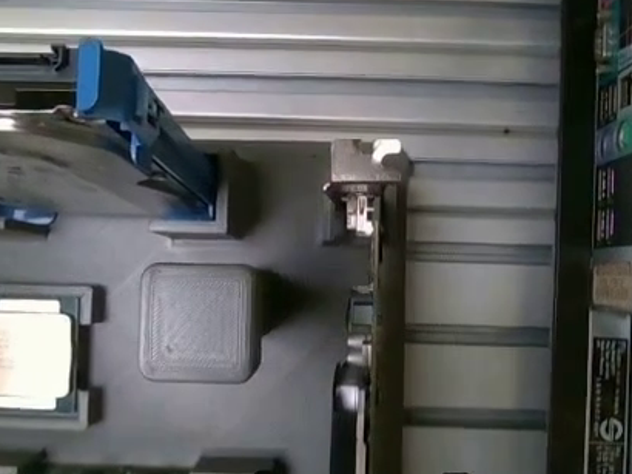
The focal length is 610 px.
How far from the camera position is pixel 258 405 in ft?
0.915

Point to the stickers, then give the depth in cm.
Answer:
[612, 413], 26.3 cm

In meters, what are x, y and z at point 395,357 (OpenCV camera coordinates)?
(0.037, 0.055, 0.278)

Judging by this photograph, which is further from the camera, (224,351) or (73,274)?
(73,274)

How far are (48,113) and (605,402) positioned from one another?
24.8 centimetres

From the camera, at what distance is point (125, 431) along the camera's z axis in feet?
0.907

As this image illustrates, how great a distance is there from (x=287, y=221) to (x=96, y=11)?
142 millimetres

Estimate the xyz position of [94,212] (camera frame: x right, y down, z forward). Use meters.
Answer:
(-0.099, -0.011, 0.272)

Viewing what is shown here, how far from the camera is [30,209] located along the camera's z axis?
27.1 centimetres

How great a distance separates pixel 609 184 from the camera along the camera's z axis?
0.258m

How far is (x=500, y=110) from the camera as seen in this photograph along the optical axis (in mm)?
292

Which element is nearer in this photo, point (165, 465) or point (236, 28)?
point (165, 465)

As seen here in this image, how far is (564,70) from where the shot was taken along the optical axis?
28.4 cm

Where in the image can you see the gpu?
(378, 419)

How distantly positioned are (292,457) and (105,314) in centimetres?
10.9

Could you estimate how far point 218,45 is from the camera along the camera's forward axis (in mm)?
298

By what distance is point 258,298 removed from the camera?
0.150 metres

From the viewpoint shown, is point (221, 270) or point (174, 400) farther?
point (174, 400)

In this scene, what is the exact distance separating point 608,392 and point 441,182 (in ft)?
0.393
